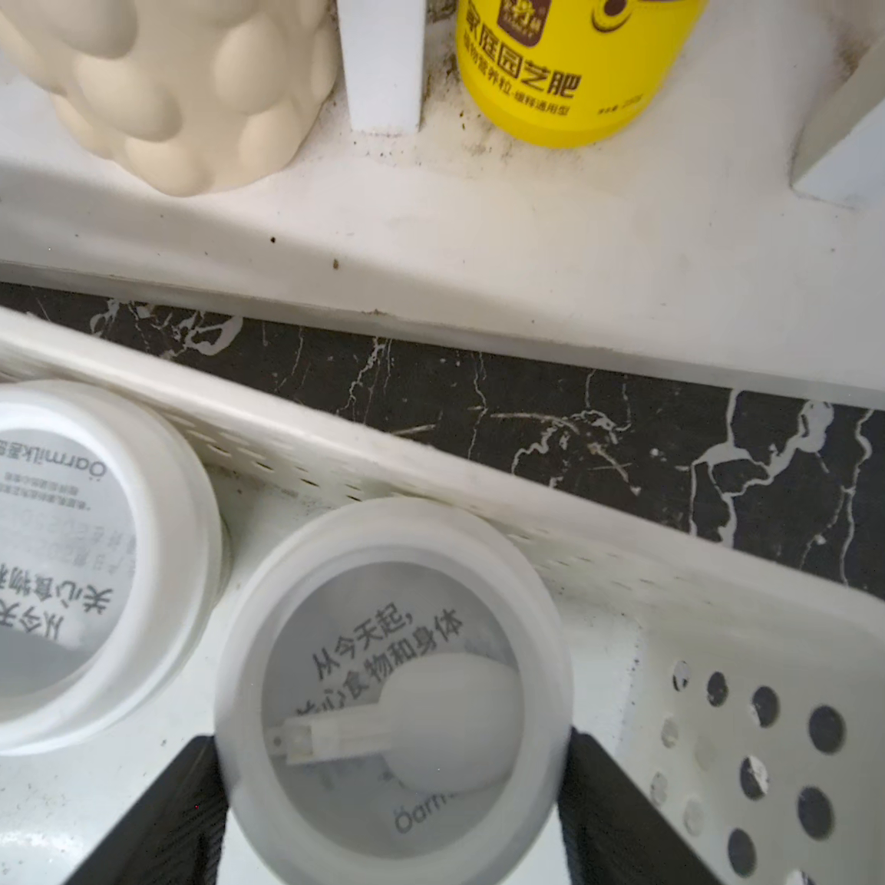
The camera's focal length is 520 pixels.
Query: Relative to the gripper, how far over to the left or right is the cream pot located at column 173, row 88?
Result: 0.060 m left
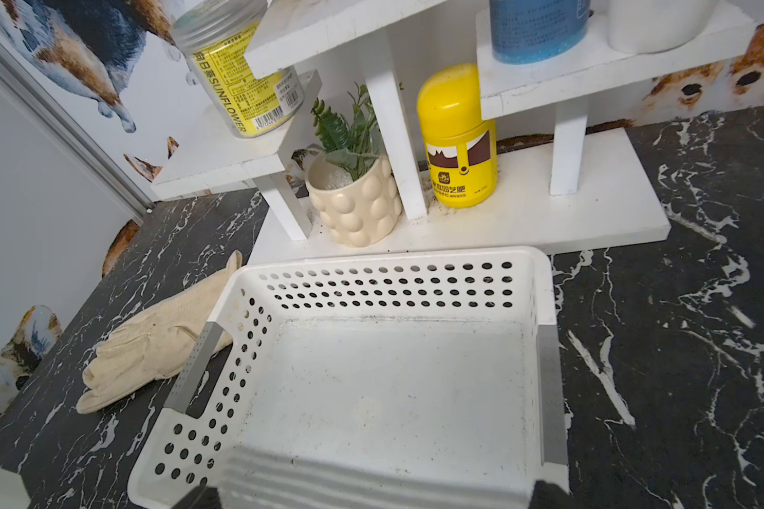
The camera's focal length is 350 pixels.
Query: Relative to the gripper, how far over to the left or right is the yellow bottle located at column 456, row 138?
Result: 0.074 m right
